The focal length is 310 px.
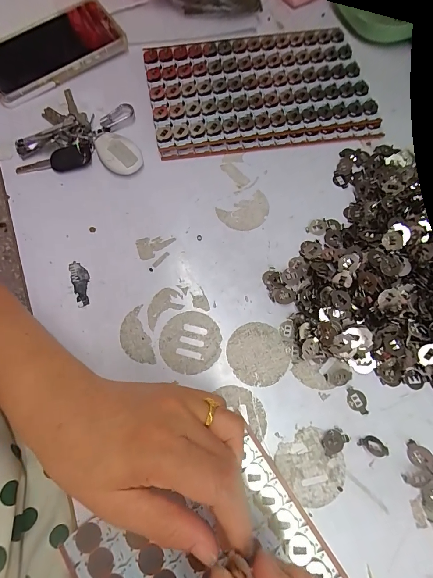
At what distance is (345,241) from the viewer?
29.9 centimetres

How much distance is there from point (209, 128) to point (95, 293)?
0.686ft

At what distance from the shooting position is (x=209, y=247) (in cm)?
30.4

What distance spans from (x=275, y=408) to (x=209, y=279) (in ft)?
0.41

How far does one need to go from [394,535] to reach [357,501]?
1.28 inches

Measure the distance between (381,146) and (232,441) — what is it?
337mm

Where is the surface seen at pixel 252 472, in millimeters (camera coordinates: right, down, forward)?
(27, 139, 235)

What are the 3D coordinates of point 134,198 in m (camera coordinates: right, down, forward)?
(-0.083, -0.092, 0.315)

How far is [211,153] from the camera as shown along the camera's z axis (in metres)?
0.33

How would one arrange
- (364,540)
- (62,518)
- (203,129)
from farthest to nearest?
(203,129), (62,518), (364,540)

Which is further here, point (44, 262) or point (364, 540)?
point (44, 262)

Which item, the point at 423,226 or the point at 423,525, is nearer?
the point at 423,525

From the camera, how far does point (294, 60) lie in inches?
14.29

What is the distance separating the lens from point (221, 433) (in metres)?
0.19

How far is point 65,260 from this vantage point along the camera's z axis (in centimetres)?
29.5

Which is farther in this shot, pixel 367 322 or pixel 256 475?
pixel 367 322

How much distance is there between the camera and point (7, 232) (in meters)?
1.17

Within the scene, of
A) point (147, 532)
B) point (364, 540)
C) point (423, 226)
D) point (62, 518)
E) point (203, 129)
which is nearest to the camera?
point (147, 532)

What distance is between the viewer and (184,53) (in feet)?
1.18

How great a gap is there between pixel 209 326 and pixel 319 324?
0.312 ft

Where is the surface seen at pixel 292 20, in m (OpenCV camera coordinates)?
(0.100, -0.350, 0.404)

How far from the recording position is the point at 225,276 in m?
0.29

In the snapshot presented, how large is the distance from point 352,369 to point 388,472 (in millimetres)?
80
